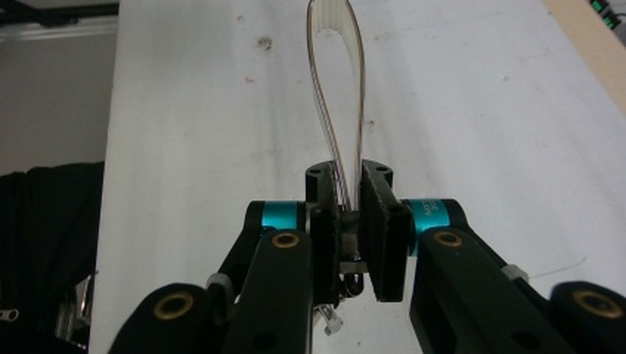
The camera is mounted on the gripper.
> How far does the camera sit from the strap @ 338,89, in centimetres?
Approximately 33.3 cm.
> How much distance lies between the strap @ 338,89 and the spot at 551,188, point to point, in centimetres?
Approximately 21.7 cm.
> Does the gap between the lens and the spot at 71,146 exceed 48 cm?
Yep.
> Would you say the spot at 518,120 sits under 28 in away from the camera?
Yep.
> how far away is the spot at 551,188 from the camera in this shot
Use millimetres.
Approximately 284 mm.
